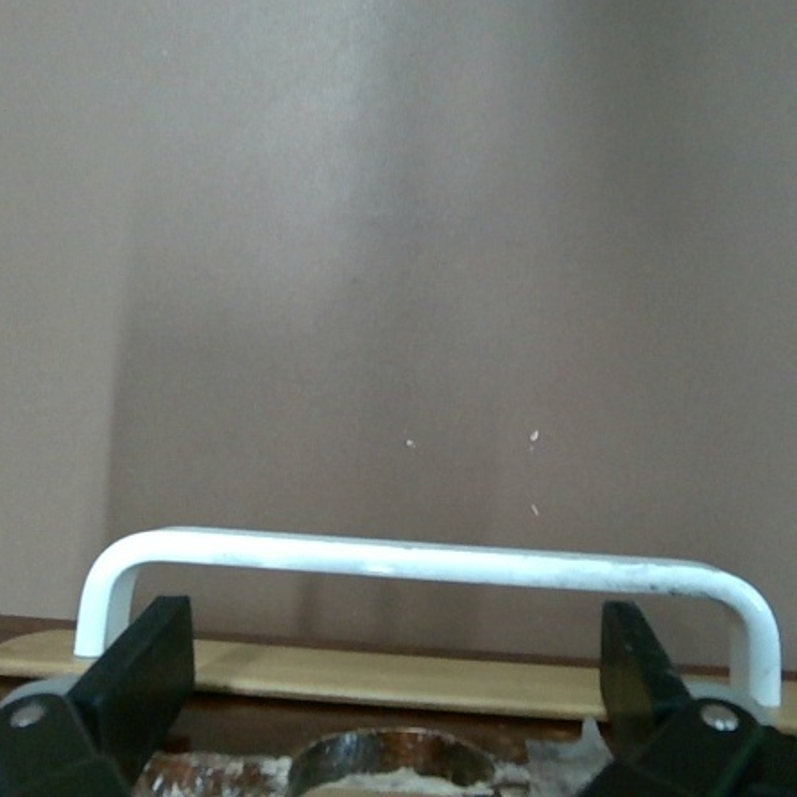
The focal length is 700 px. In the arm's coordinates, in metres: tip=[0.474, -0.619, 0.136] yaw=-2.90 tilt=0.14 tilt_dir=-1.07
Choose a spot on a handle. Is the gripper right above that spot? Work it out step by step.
Handle: pixel (416, 561)
Spot straight below the gripper: (430, 529)
Error right in the picture ≈ 0.005 m (measured in the arm's xy plane; from this camera angle, the point appears left of the landing spot)
Error up in the picture ≈ 0.018 m (measured in the arm's xy plane; from this camera angle, the point appears below the landing spot)
Picture right, in the arm's axes = (cos(yaw), sin(yaw)) = (cos(-2.90), sin(-2.90)) = (-0.971, -0.239)
Picture up, in the arm's axes = (-sin(yaw), cos(yaw)) = (0.239, -0.971)
Move = error right × picture right + error up × picture up = 0.005 × (-0.971, -0.239) + 0.018 × (0.239, -0.971) = (-0.001, -0.019) m
Target = tip + move = (0.474, -0.619) + (-0.001, -0.019) = (0.473, -0.638) m
Distance to move = √((-0.001)² + (-0.019)²) = 0.019 m
Lined up (within 0.02 m)? 0.019 < 0.02, so yes
